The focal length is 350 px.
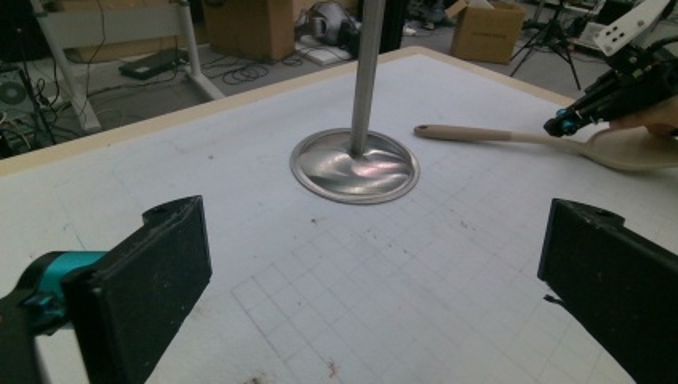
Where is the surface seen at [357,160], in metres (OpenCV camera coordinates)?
(0.021, -0.036, 0.404)

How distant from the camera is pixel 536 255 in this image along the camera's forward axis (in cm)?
31.7

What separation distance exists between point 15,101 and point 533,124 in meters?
1.690

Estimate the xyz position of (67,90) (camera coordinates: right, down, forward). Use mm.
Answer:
(-1363, -511, 1729)

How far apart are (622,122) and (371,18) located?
33.3 centimetres

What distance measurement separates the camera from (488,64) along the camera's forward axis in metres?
2.640

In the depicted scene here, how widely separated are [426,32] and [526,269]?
10.658ft

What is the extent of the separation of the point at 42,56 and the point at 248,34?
1207mm

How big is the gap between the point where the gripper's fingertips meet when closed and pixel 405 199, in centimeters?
25.9

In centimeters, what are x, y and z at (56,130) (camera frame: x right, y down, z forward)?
(-125.5, -27.4, 152.8)

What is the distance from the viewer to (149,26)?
169.2cm

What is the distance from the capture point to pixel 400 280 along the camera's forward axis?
28.6cm

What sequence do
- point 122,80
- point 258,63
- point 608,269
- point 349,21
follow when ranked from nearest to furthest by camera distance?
point 608,269, point 122,80, point 258,63, point 349,21

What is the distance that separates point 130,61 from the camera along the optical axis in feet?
7.116

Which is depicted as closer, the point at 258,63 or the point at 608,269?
the point at 608,269

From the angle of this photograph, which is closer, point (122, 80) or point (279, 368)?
point (279, 368)

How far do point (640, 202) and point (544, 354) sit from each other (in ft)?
0.872

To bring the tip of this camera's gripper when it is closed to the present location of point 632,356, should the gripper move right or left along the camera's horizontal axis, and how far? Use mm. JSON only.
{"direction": "right", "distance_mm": 46}

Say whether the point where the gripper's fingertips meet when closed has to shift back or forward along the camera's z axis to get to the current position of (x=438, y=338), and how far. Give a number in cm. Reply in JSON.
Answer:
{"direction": "forward", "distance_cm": 13.6}

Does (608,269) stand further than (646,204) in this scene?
No

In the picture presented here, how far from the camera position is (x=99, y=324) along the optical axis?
5.5cm

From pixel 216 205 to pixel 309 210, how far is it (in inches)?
3.57

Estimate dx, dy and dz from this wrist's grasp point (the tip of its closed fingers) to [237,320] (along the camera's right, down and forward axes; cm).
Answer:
(-8.3, 8.5, 13.6)

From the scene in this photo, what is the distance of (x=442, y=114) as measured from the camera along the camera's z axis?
521 millimetres

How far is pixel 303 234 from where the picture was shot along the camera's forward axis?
318mm

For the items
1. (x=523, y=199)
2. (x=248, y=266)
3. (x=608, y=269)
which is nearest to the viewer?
(x=608, y=269)

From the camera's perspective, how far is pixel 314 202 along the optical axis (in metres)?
0.352
